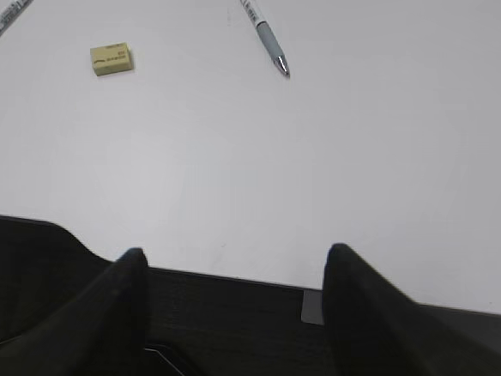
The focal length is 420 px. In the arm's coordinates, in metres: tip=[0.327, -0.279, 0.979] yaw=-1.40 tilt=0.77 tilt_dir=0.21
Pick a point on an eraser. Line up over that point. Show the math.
Eraser: pixel (110, 59)
Where the gripper would land: (246, 333)
Offset right in the picture: about -0.111 m
Offset up in the picture: about 0.210 m
Picture right, in the arm's axes = (cos(yaw), sin(yaw)) = (cos(-1.40), sin(-1.40)) = (0.170, -0.985)
Picture up, in the arm's axes = (-sin(yaw), cos(yaw)) = (0.985, 0.170)
Move = offset right * picture right + offset up * picture up = -0.111 * (0.170, -0.985) + 0.210 * (0.985, 0.170) = (0.188, 0.145) m
Goal = tip + move = (0.327, -0.279) + (0.188, 0.145) = (0.515, -0.134) m
Distance to move = sqrt(0.188^2 + 0.145^2) = 0.237 m
Already lined up (within 0.02 m)? 0.237 >= 0.02, so no
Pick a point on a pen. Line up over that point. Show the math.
Pen: pixel (255, 15)
Where the gripper would land: (246, 333)
Offset right in the picture: about 0.013 m
Offset up in the picture: about 0.261 m
Picture right, in the arm's axes = (cos(yaw), sin(yaw)) = (cos(-1.40), sin(-1.40)) = (0.170, -0.985)
Picture up, in the arm's axes = (-sin(yaw), cos(yaw)) = (0.985, 0.170)
Move = offset right * picture right + offset up * picture up = 0.013 * (0.170, -0.985) + 0.261 * (0.985, 0.170) = (0.259, 0.032) m
Goal = tip + move = (0.327, -0.279) + (0.259, 0.032) = (0.586, -0.247) m
Distance to move = sqrt(0.259^2 + 0.032^2) = 0.261 m
Already lined up (within 0.02 m)? 0.261 >= 0.02, so no
